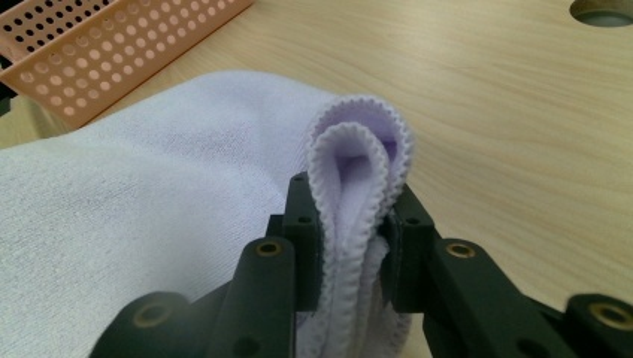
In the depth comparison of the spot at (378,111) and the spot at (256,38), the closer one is the spot at (378,111).
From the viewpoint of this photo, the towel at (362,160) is 9.5 centimetres away.
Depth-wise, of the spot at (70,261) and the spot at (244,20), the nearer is the spot at (70,261).
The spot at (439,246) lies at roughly 7.1 centimetres from the camera.
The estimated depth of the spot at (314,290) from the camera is 7.8 centimetres.
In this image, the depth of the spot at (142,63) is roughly 37.1 centimetres.
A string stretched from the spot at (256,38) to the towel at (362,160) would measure 32.5 centimetres.
